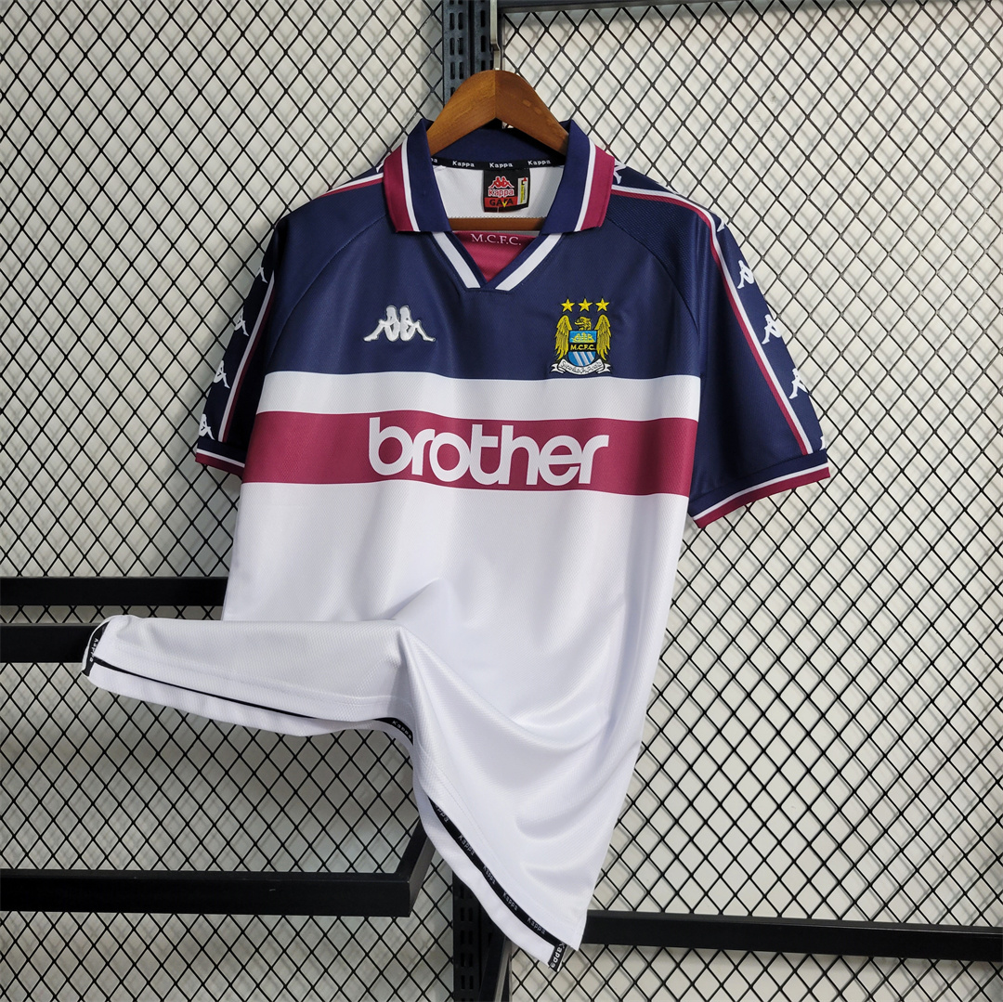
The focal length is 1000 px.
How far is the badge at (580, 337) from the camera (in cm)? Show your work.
Opposite edges: (584, 298), (584, 375)
True span ~ 7.5 cm
Apparent span = 375 - 298 = 77 px
Depth = focal length * true span / apparent span = 1000 * 7.5 / 77 = 97.4 cm
